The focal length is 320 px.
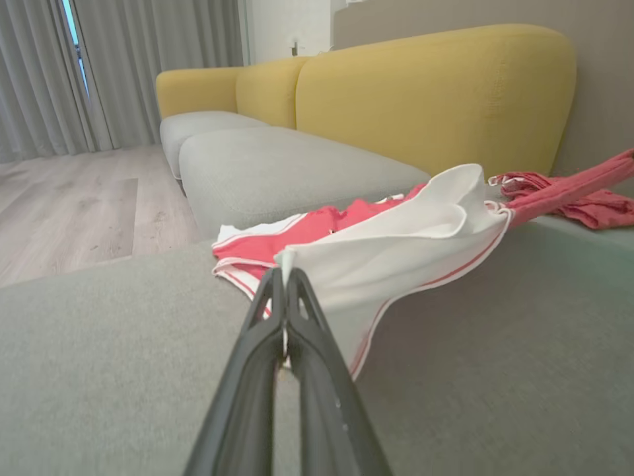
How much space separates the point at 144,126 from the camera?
3.139m

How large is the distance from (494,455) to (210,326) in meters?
0.218

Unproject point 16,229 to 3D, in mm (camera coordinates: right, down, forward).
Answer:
(-1406, -46, 1345)

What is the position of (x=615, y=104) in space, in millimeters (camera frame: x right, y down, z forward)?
(691, -310, 794)

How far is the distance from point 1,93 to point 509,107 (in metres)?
3.784

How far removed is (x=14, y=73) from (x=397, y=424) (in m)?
3.879

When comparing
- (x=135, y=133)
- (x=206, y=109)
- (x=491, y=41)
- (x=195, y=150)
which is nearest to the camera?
(x=491, y=41)

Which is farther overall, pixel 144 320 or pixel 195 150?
pixel 195 150

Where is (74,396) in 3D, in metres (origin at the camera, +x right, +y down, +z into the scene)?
(-0.171, 0.113, 0.203)

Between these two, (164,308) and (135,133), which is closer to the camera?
(164,308)

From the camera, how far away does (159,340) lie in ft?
0.831

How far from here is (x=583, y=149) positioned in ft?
2.847

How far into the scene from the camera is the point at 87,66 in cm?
274.6

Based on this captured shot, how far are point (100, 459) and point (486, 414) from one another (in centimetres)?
24.2

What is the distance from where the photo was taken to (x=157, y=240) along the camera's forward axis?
49.37 inches

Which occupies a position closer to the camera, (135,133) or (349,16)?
(349,16)

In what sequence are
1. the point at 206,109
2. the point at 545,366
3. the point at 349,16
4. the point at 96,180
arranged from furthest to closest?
1. the point at 206,109
2. the point at 96,180
3. the point at 349,16
4. the point at 545,366

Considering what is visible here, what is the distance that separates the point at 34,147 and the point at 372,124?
3.340 m

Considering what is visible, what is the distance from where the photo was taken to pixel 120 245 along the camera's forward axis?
47.53 inches

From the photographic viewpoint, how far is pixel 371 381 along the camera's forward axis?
0.745 ft

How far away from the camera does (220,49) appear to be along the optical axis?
10.511ft

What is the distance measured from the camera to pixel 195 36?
305.0cm
